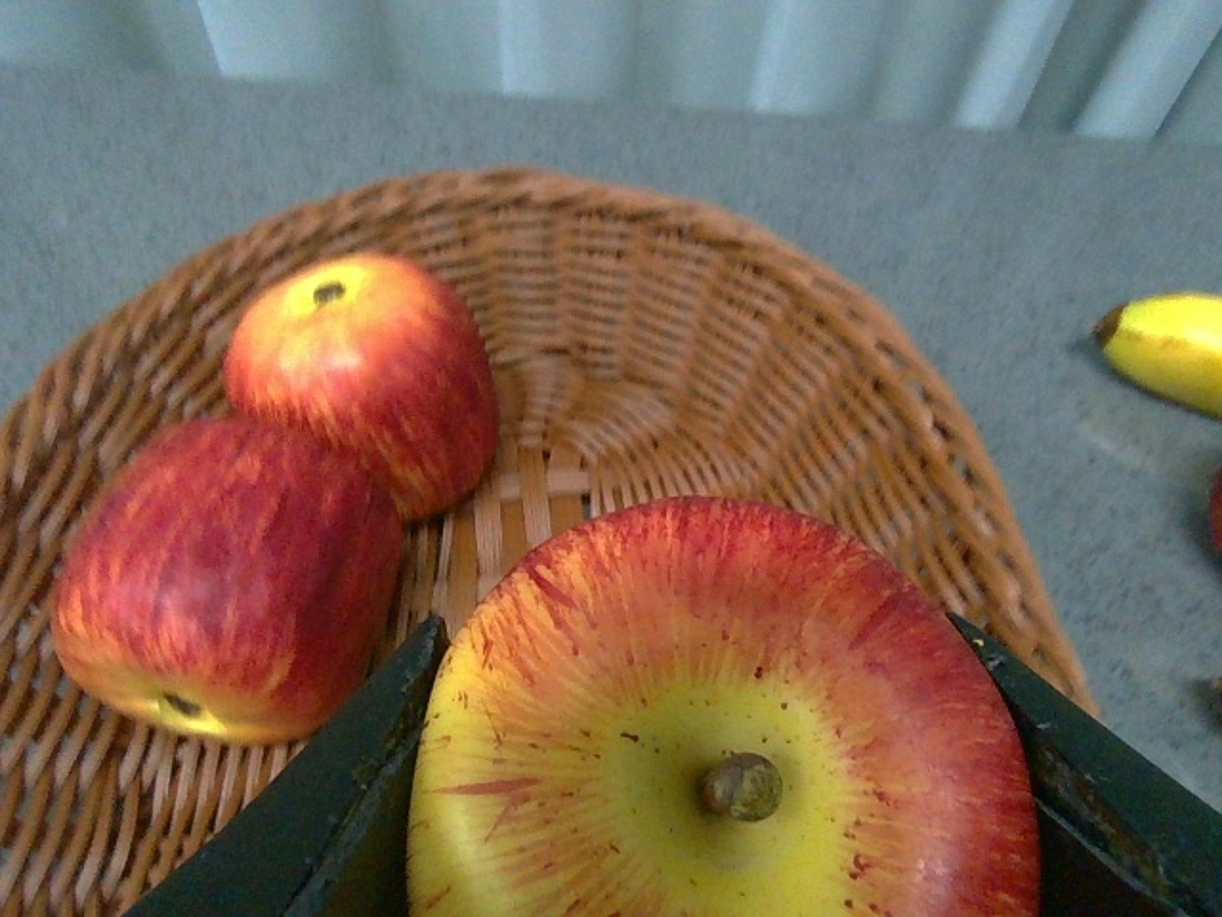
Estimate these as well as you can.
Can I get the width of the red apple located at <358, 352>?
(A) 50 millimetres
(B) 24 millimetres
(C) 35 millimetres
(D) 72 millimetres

(D) 72 millimetres

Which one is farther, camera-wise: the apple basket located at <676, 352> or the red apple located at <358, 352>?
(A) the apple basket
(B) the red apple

(A) the apple basket

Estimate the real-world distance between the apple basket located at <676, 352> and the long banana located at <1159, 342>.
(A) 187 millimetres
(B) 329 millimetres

(A) 187 millimetres

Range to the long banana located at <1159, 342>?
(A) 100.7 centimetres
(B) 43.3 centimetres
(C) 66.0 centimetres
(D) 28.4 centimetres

(D) 28.4 centimetres

